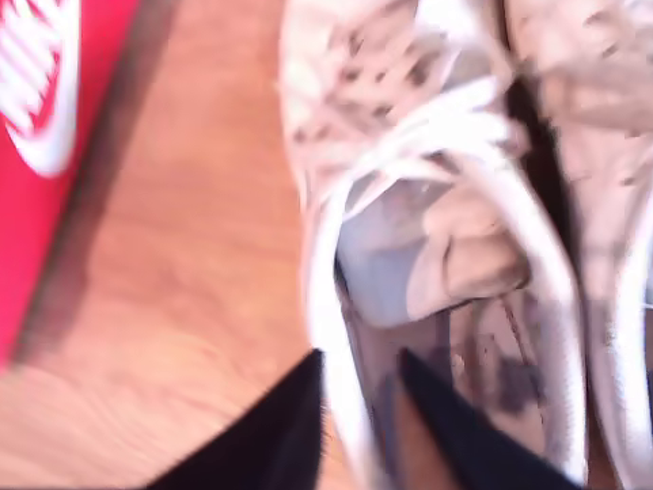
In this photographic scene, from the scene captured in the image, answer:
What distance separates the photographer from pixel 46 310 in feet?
1.09

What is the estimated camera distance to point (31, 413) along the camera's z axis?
0.33 meters

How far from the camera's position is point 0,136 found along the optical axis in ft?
0.90

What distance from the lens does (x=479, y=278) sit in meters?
0.21

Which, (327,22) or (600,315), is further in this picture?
(327,22)

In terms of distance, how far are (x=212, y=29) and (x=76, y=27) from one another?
0.07 metres

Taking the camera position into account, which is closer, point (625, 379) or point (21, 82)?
point (625, 379)

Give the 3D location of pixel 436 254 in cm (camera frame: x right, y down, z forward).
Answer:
(3.9, 0.3, 21.5)

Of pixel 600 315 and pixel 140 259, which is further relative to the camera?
pixel 140 259

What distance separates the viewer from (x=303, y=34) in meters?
0.24

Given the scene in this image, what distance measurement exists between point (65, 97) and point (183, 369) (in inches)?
5.60

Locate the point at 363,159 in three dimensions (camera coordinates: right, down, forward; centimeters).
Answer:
(1.1, -2.6, 18.8)

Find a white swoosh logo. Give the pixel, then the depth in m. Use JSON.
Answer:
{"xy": [49, 151], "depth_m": 0.303}

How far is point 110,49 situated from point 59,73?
3.4cm

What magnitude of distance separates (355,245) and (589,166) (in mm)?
86

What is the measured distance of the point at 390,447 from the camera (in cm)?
20.2

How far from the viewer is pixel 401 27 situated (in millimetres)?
220

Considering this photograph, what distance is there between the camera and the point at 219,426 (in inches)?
11.50
